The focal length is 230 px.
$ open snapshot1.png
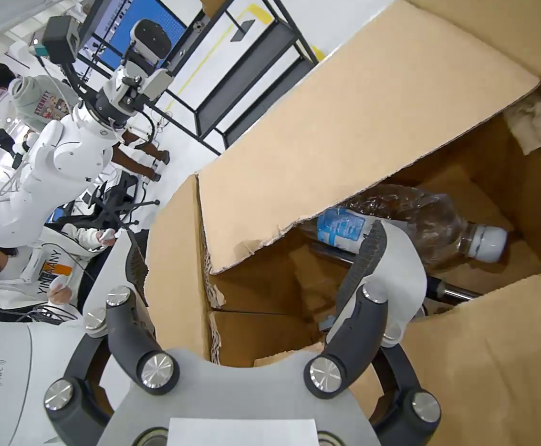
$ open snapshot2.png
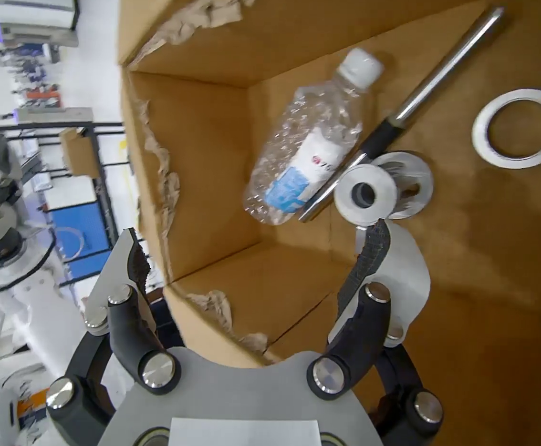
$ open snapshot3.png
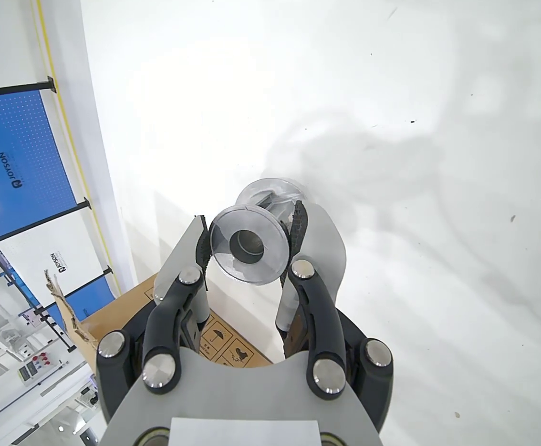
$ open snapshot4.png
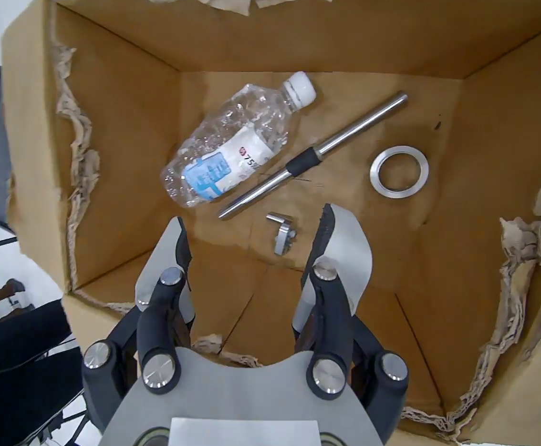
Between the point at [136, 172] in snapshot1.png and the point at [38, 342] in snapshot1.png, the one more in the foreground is the point at [38, 342] in snapshot1.png.
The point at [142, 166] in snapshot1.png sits 7.7 feet from the camera.
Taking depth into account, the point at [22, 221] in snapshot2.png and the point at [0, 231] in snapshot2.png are 0.2 feet apart.
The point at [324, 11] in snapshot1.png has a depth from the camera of 5.2 feet.
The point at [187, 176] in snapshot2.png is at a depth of 0.9 feet.
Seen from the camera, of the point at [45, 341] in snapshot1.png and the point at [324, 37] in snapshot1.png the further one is the point at [324, 37] in snapshot1.png.
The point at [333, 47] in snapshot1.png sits 4.6 feet from the camera.
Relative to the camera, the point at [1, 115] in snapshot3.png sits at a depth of 5.4 feet.
